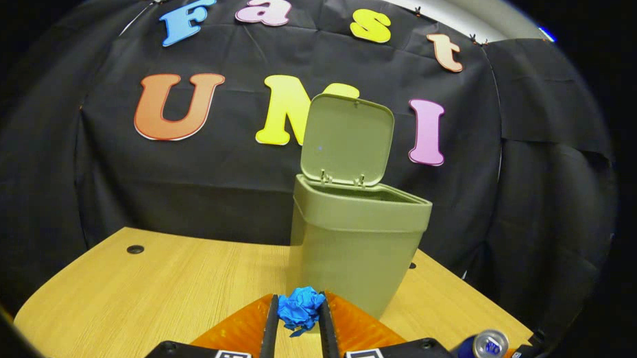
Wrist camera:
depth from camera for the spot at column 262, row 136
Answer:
about 66.4 cm
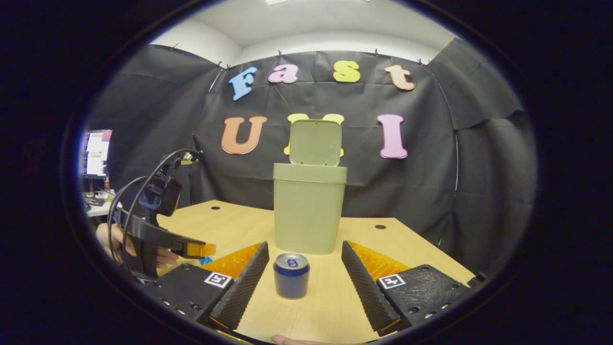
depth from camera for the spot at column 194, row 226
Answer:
about 46.3 cm
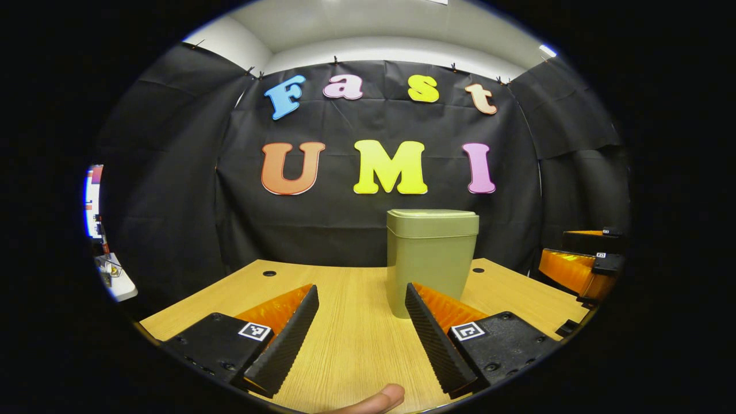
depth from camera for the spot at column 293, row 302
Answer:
about 10.5 cm
